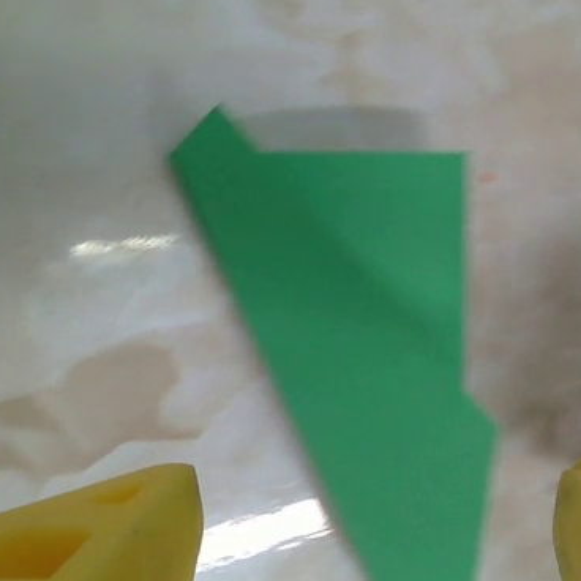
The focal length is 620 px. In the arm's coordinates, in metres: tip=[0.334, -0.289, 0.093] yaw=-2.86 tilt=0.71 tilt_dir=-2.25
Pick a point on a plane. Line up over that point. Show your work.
Plane: pixel (356, 344)
Going straight down, the gripper lands at: (208, 389)
Offset right in the image ≈ 0.042 m
Offset up in the image ≈ 0.008 m
Image right, in the arm's axes = (cos(yaw), sin(yaw)) = (cos(-2.86), sin(-2.86)) = (-0.961, -0.278)
Image up, in the arm's axes = (-sin(yaw), cos(yaw)) = (0.278, -0.961)
Move = offset right × image right + offset up × image up = 0.042 × (-0.961, -0.278) + 0.008 × (0.278, -0.961) = (-0.038, -0.019) m
Goal = tip + move = (0.334, -0.289) + (-0.038, -0.019) = (0.296, -0.308) m
Length of the move = √((-0.038)² + (-0.019)²) = 0.042 m
Lined up already (within 0.02 m)? 0.042 ≥ 0.02, so no
